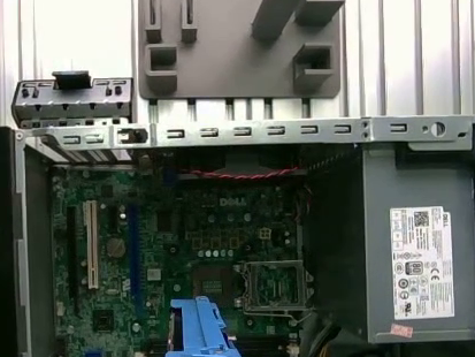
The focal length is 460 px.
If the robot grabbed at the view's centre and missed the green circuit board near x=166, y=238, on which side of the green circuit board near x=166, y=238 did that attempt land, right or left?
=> right
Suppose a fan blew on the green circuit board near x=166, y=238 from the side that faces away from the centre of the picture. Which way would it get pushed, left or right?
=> right
